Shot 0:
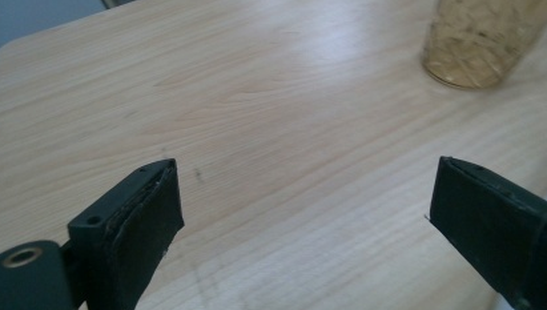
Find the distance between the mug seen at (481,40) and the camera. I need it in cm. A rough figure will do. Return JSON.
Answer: {"result_cm": 20}
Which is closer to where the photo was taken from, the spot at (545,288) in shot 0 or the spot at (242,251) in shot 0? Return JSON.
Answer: {"result": "spot at (545,288) in shot 0"}
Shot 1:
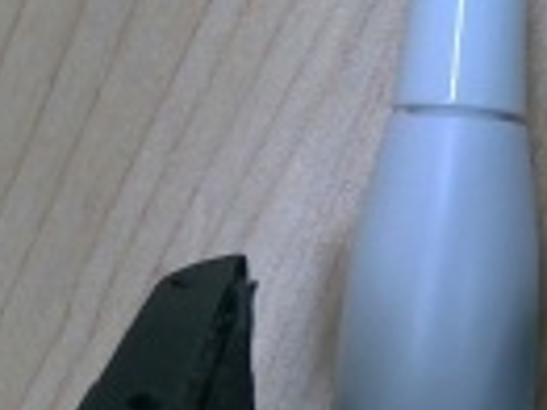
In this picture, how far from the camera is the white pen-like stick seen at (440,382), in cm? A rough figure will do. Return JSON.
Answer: {"result_cm": 9}
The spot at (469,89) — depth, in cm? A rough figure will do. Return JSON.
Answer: {"result_cm": 9}
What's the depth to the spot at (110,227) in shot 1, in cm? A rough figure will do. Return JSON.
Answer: {"result_cm": 13}
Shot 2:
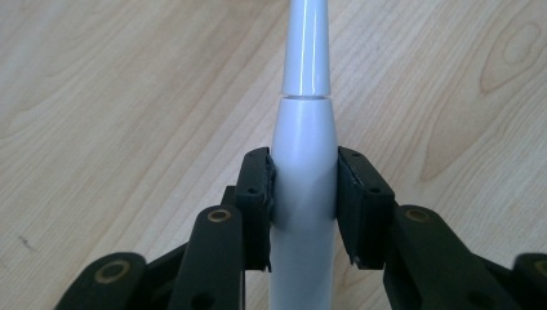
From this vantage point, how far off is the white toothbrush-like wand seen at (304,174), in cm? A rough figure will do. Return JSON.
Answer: {"result_cm": 9}
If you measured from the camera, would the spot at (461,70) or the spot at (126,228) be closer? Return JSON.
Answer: {"result": "spot at (461,70)"}
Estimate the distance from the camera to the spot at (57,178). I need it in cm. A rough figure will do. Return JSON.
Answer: {"result_cm": 18}
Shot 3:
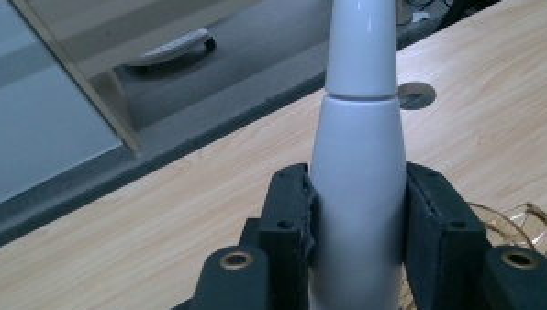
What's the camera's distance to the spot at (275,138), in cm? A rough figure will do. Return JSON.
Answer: {"result_cm": 45}
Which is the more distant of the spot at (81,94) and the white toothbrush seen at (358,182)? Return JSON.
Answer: {"result": "spot at (81,94)"}
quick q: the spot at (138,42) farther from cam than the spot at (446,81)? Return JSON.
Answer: {"result": true}
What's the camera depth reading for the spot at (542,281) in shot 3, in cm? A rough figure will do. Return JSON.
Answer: {"result_cm": 6}
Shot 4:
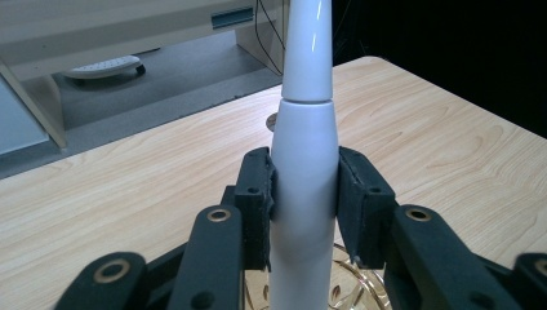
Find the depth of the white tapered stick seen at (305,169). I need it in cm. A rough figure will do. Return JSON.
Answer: {"result_cm": 9}
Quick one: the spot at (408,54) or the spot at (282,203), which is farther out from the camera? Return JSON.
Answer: {"result": "spot at (408,54)"}
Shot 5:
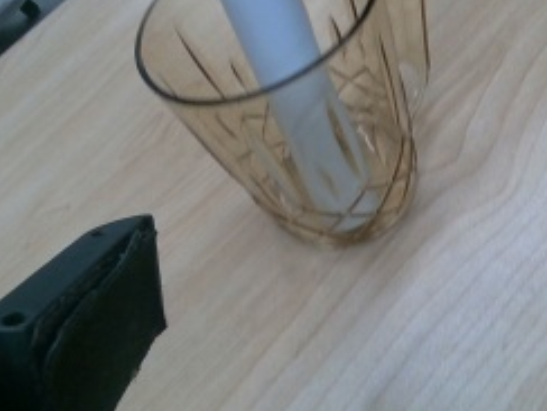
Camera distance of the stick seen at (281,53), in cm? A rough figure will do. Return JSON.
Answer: {"result_cm": 16}
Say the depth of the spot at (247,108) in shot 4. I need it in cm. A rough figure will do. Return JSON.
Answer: {"result_cm": 40}
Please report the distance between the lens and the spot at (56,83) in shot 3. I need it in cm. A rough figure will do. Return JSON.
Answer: {"result_cm": 131}
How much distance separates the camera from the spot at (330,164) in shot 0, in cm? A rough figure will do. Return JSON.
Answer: {"result_cm": 21}
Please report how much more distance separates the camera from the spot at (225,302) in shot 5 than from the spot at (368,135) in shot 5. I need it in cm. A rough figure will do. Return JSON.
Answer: {"result_cm": 6}
